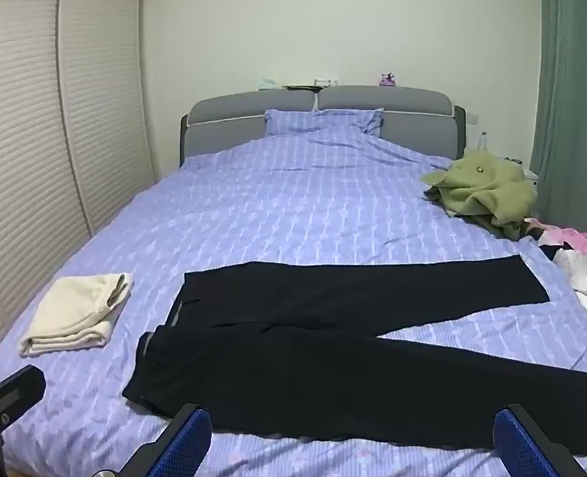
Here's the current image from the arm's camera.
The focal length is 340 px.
Looking through the camera, point <498, 33> is about 174 cm away.
Point <165, 127> has a depth from the camera of 249 cm.
From the lens, point <145, 319> is about 75 cm away.
From the lens, point <116, 150> is about 212 cm away.
The camera depth at point <107, 452> is 46 cm.
Measured from the camera, point <342, 249> is 92 cm away.
The actual distance between point <382, 332> and point <116, 150> is close to 221 cm.
The image puts point <382, 332> at a depth of 63 cm.
